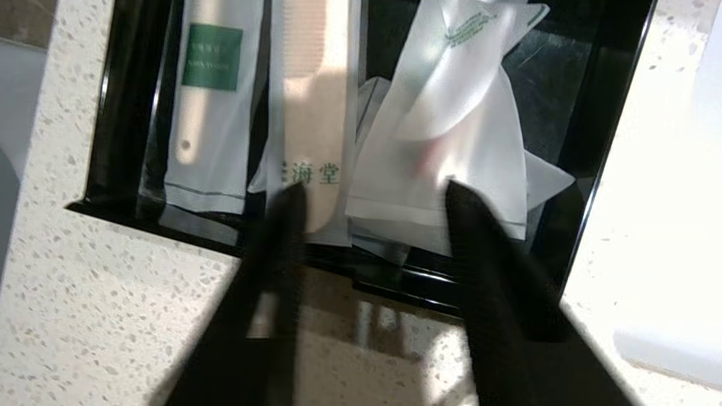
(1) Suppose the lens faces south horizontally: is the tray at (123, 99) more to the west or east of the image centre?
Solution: east
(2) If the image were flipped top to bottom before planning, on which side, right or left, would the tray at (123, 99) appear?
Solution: left
